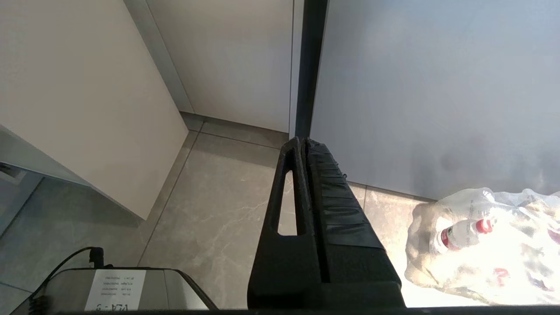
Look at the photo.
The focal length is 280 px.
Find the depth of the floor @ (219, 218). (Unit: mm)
About 868 mm.

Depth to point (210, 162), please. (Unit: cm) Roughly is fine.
About 94 cm.

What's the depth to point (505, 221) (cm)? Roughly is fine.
About 62 cm.

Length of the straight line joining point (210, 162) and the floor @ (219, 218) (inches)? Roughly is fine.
About 8 in.

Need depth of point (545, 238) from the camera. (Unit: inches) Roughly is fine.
About 24 in.

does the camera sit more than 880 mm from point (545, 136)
No.

